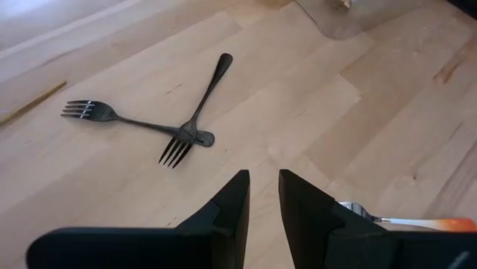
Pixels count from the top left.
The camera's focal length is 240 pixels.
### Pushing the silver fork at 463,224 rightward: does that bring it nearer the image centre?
no

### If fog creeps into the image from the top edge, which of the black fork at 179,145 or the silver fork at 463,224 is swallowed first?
the black fork

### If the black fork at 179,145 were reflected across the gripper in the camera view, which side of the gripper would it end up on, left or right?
right

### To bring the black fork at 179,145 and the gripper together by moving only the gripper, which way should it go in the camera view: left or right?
left

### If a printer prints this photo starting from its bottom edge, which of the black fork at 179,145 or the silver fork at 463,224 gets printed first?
the silver fork

